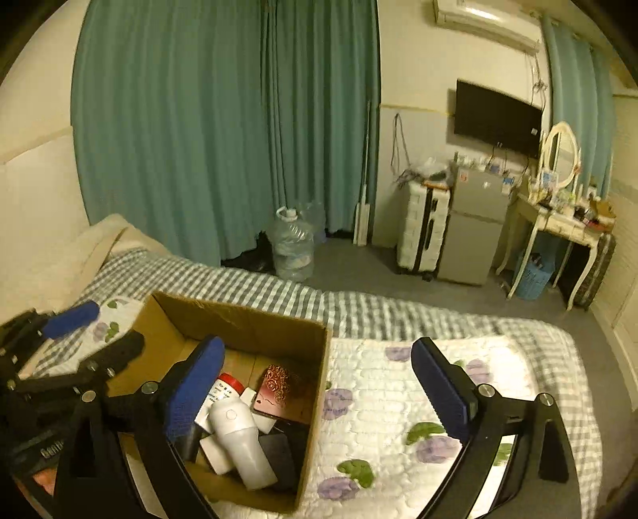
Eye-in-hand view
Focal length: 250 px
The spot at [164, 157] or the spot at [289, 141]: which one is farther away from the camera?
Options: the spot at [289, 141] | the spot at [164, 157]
the spot at [289, 141]

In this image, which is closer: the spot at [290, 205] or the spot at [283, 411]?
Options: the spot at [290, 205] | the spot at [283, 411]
the spot at [283, 411]

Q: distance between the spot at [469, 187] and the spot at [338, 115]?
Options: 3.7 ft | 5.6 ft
3.7 ft

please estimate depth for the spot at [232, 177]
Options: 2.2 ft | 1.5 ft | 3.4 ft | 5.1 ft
5.1 ft

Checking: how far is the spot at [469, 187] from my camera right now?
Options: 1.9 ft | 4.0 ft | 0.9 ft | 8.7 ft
4.0 ft

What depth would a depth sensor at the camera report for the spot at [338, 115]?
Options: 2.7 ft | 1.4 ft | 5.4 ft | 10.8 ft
5.4 ft

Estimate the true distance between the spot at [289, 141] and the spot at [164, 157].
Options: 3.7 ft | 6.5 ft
3.7 ft

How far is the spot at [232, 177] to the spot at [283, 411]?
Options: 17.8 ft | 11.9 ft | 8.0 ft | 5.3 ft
5.3 ft

